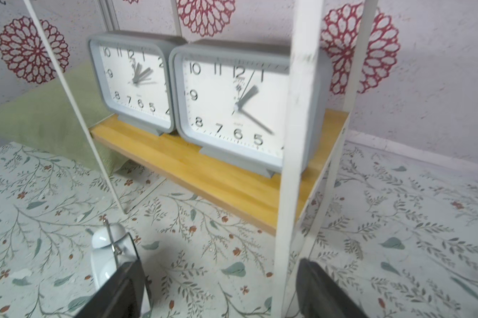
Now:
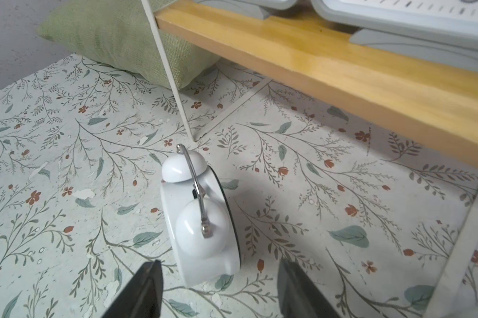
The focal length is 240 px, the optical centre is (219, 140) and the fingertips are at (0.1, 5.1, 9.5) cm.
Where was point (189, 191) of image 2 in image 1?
[111, 252]
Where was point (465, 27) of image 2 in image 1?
[239, 149]
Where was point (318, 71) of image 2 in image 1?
[180, 171]
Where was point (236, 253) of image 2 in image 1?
[146, 298]
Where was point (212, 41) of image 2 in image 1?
[125, 151]
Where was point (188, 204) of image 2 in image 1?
[109, 261]
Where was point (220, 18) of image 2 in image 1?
[133, 133]
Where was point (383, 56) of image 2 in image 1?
[211, 161]
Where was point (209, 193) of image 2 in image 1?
[125, 251]
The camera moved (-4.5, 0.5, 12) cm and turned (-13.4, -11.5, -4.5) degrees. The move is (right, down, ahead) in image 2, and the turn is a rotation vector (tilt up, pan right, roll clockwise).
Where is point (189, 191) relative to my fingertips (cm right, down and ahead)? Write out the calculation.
Match in image 1: (111, 252)
Lens distortion: small
Without the rotation = (111, 252) rotated by (13.4, 11.5, 4.5) degrees = (165, 179)
Shift in x = 165 - 189 = -24 px
Pixels from centre = 165 - 219 = -54 px
Depth = (focal length * move right - pixels from centre * move ahead) / shift = (240 * (-4.5) - (-54) * 12) / (-24) = (-1080 - (-648)) / (-24) = -432 / (-24) = 18.0 cm
Right of the camera ~ -2.2 cm
Down from the camera ~ 3.6 cm
Offset = (right, down, depth) - fingertips = (-2.2, 3.6, 18.0) - (0.1, 5.1, 9.5) = (-2.3, -1.5, 8.5) cm
Between the fingers? no
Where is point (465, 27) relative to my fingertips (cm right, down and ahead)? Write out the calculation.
Match in image 1: (239, 149)
Lens distortion: small
Without the rotation = (239, 149) rotated by (13.4, 11.5, 4.5) degrees = (292, 95)
Shift in x = 292 - 465 = -173 px
Pixels from centre = 292 - 219 = 73 px
Depth = (focal length * move right - pixels from centre * move ahead) / shift = (240 * (-4.5) - 73 * 12) / (-173) = (-1080 - 876) / (-173) = -1956 / (-173) = 11.3 cm
Right of the camera ~ 11.6 cm
Down from the camera ~ -5.0 cm
Offset = (right, down, depth) - fingertips = (11.6, -5.0, 11.3) - (0.1, 5.1, 9.5) = (11.5, -10.1, 1.8) cm
Between the fingers? no
